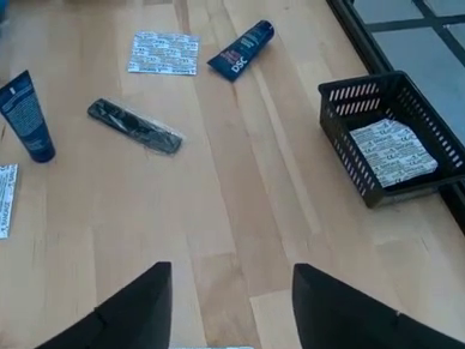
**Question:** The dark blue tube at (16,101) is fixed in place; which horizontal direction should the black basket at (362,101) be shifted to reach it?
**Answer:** left

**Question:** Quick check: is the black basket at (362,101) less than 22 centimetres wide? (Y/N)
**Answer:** Y.

